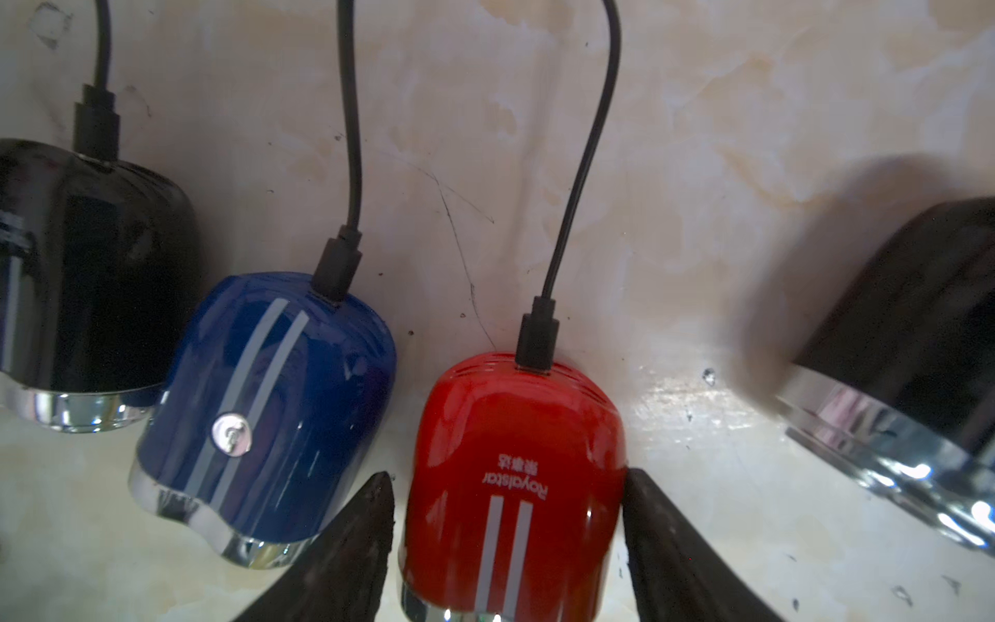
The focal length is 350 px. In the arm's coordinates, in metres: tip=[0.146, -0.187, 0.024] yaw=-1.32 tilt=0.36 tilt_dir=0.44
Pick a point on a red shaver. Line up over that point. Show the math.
Red shaver: pixel (512, 485)
Going straight down, the gripper lands at: (501, 496)
Gap right in the image ≈ 0.003 m
Gap up in the image ≈ 0.013 m
Image right, in the arm's axes = (cos(yaw), sin(yaw)) = (cos(-1.32), sin(-1.32)) = (0.248, -0.969)
Image up, in the arm's axes = (-sin(yaw), cos(yaw)) = (0.969, 0.248)
Move = gap right * image right + gap up * image up = 0.003 * (0.248, -0.969) + 0.013 * (0.969, 0.248) = (0.013, 0.000) m
Target = tip + move = (0.146, -0.187) + (0.013, 0.000) = (0.159, -0.187) m
Length of the move = sqrt(0.013^2 + 0.000^2) = 0.013 m
Lined up to begin with (within 0.02 m)? 0.013 < 0.02, so yes
